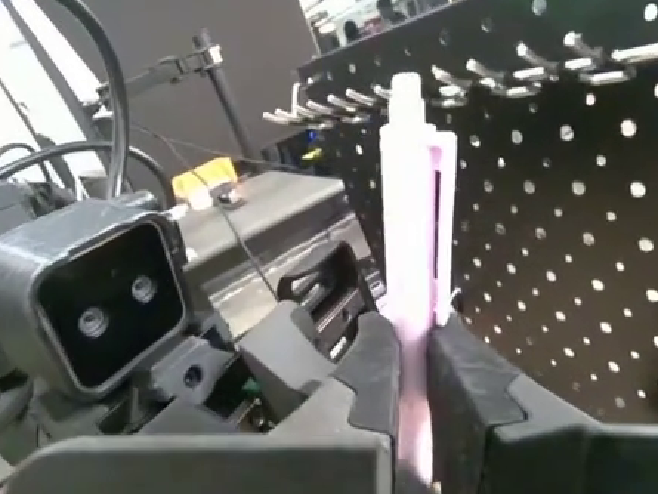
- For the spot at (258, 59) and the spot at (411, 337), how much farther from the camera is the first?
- 3274 mm.
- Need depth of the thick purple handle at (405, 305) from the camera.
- 95 mm.
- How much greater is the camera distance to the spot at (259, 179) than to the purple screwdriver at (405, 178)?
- 1240 mm.
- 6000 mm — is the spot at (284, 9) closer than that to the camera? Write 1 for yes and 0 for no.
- 1
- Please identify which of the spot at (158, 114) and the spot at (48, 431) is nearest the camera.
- The spot at (48, 431).
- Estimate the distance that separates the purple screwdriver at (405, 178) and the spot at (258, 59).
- 3552 mm.
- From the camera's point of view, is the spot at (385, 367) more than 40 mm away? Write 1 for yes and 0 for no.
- 1
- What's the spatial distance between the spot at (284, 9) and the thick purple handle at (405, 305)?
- 3741 mm.
